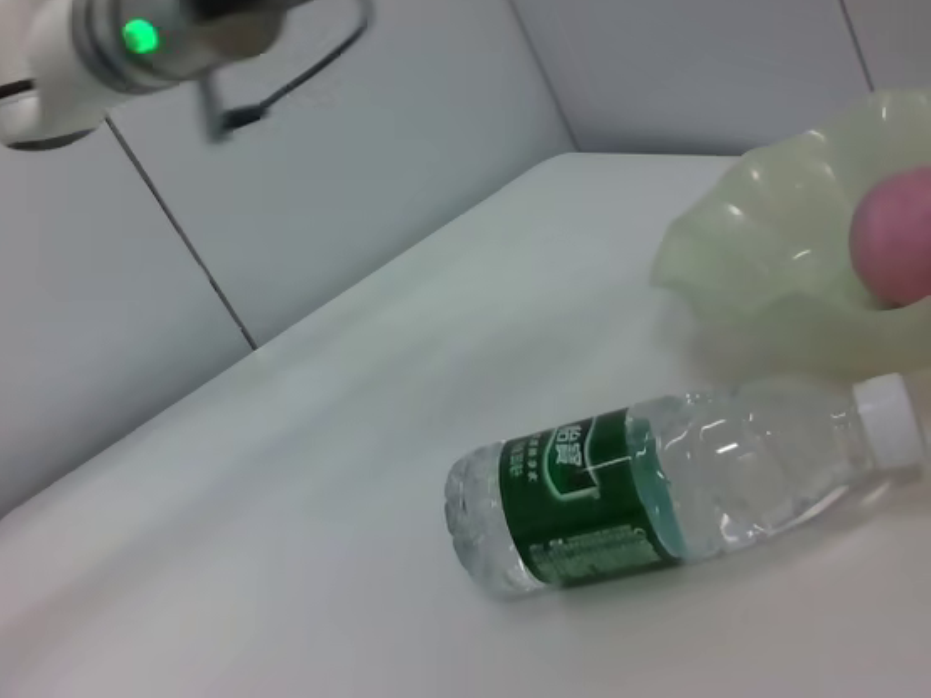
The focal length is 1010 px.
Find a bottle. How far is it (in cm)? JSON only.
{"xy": [671, 480], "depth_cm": 37.3}
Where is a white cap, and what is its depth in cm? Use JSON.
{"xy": [891, 425], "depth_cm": 35.5}
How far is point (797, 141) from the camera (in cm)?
55.8
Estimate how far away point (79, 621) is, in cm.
60.3
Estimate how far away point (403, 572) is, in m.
0.488
